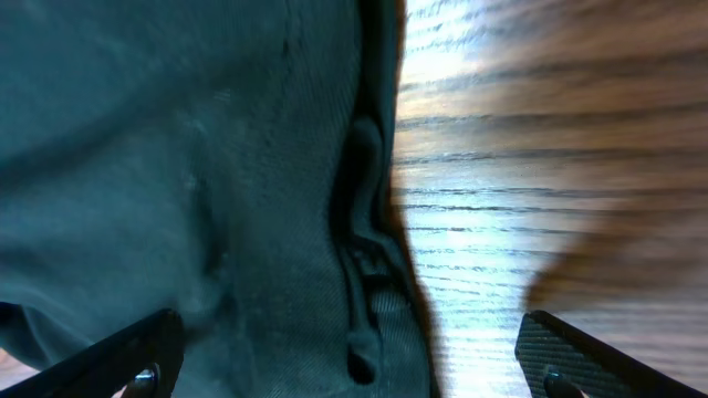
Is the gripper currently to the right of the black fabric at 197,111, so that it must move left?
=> Yes
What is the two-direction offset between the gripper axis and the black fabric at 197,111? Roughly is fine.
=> 0.04 meters to the left, 0.05 meters up
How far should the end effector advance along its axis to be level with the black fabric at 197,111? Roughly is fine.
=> 0.03 meters
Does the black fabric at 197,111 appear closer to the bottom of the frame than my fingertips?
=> No
